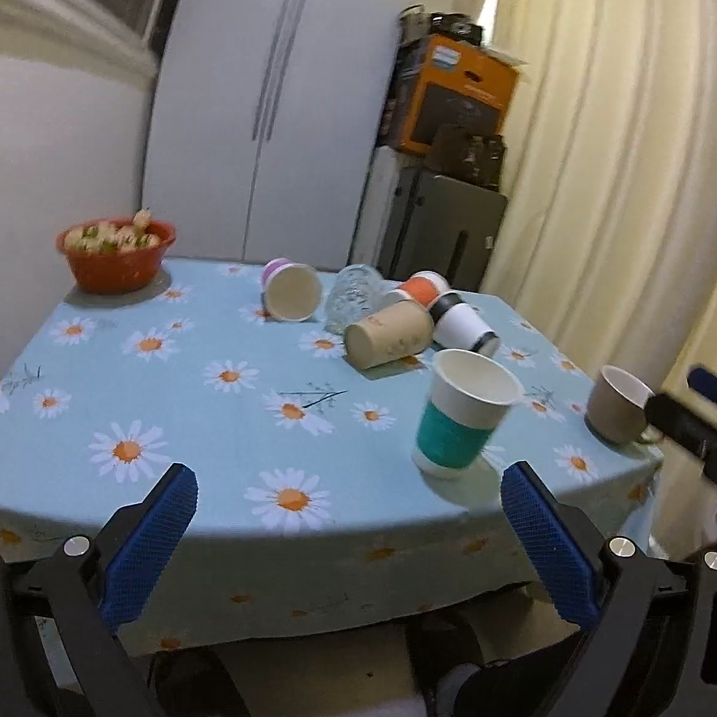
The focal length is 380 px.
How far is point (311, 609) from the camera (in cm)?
31.9
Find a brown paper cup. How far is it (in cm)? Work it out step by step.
Location: (399, 330)
Edge pixels: (344, 347), (431, 320)
Apparent size = √((431 - 344)² + (347 - 320)²) = 91 px
True size ≈ 10.6 cm
Depth = focal length · true size / apparent size = 380 · 10.6 / 91 = 44.3 cm
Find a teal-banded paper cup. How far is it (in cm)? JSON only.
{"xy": [465, 415], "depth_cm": 26.7}
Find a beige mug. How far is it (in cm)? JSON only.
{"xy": [615, 406], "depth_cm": 37.8}
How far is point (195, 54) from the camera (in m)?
1.123
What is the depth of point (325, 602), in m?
0.316
